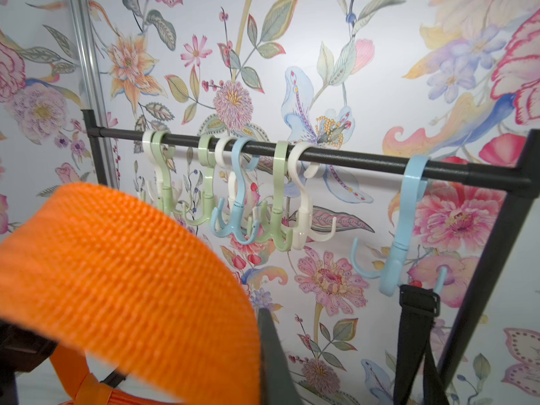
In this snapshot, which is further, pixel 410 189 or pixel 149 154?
pixel 149 154

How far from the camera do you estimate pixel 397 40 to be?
34.5cm

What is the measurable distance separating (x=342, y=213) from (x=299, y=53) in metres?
0.290

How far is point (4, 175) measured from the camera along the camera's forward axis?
0.494 metres

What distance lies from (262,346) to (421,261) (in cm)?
44.0

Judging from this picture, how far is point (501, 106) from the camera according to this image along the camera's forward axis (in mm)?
322

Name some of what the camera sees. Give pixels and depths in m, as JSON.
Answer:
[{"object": "strap", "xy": [114, 262], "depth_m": 0.054}, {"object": "blue hook", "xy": [401, 238], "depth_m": 0.245}]

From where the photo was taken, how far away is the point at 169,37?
1.639 ft

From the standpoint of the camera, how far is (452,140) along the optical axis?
0.354 m

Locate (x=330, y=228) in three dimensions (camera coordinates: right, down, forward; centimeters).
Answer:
(12.2, 4.9, 47.5)

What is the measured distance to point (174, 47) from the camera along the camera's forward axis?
50.4 cm

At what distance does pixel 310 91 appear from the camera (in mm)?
417

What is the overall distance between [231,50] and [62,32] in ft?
1.561

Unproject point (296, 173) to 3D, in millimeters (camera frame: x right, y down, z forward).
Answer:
(29, -31, 260)

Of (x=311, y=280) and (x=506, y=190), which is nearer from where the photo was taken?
(x=506, y=190)

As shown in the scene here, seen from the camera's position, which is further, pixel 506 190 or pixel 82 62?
pixel 82 62

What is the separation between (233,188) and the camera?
0.314m

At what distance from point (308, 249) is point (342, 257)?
2.74 inches
